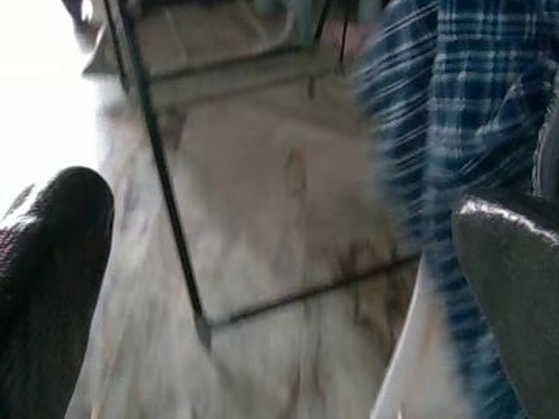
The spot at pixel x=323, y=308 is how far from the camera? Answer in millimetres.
929 mm
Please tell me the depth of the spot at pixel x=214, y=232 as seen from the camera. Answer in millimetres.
1032 mm
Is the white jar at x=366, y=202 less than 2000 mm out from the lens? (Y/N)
No white jar in view, so I can't say.
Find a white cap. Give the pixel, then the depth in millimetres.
There isn't a white cap in this view.
